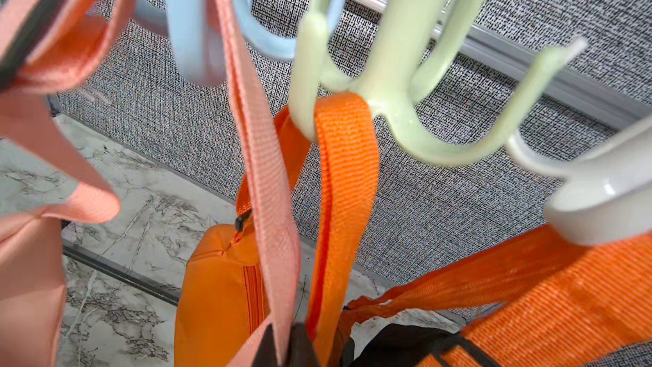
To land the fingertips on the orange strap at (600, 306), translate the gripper 0.108 m to the right, 0.014 m up and 0.003 m forward.
